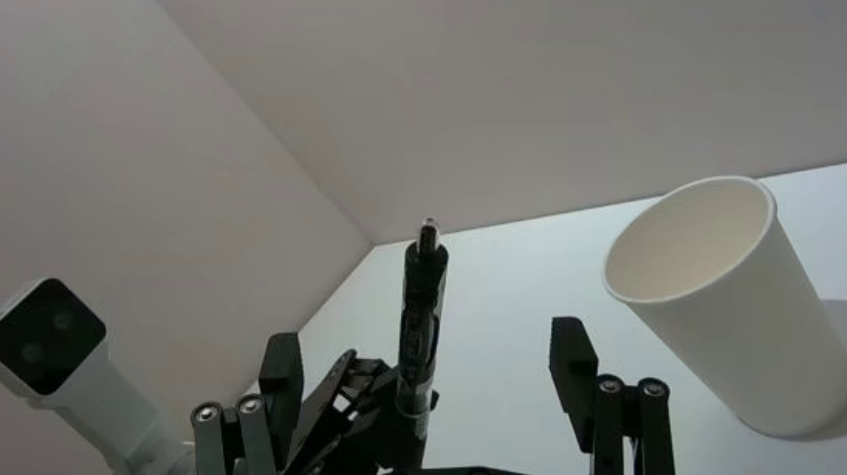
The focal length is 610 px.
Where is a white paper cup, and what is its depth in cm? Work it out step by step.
Position in the image: (734, 313)
Edges: (689, 364), (796, 257)
Apparent span = √((796 - 689)² + (364 - 257)²) = 151 px
Physical span ≈ 7.1 cm
Depth = focal length · physical span / apparent span = 610 · 7.1 / 151 = 28.7 cm
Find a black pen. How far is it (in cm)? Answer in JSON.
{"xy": [417, 304], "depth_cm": 16.6}
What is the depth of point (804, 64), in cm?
40.3
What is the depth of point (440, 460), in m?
0.50
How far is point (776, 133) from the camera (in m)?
0.45
